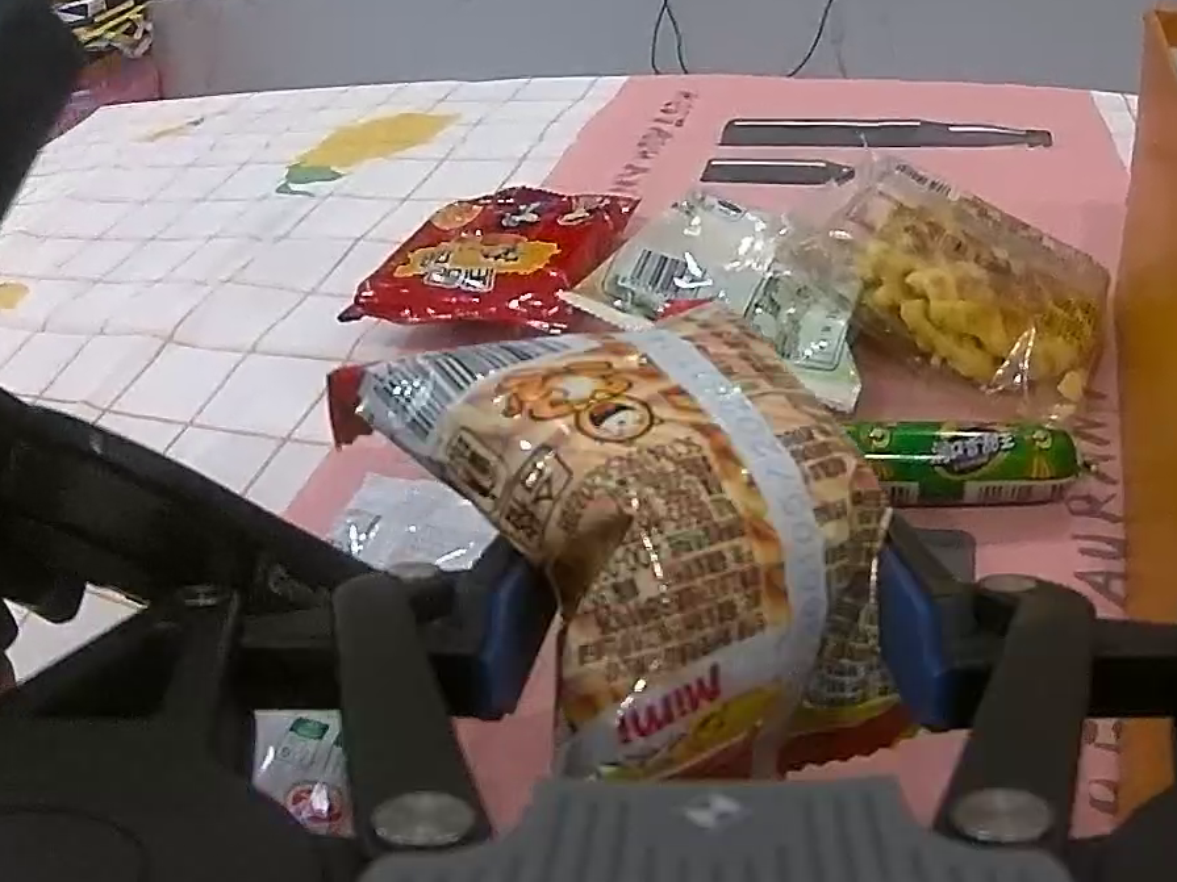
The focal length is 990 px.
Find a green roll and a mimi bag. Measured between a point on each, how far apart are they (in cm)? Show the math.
Green roll: pixel (963, 464), depth: about 25.6 cm
Mimi bag: pixel (680, 521), depth: about 11.3 cm
Difference across the image: about 7.3 cm
Depth difference = 25.6 - 11.3 = 14.3 cm
Distance = sqrt(difference across the image^2 + depth difference^2) = sqrt(7.3^2 + 14.3^2) = 16.1 cm
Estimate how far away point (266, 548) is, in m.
0.124
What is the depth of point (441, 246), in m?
0.372
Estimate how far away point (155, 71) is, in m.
1.799
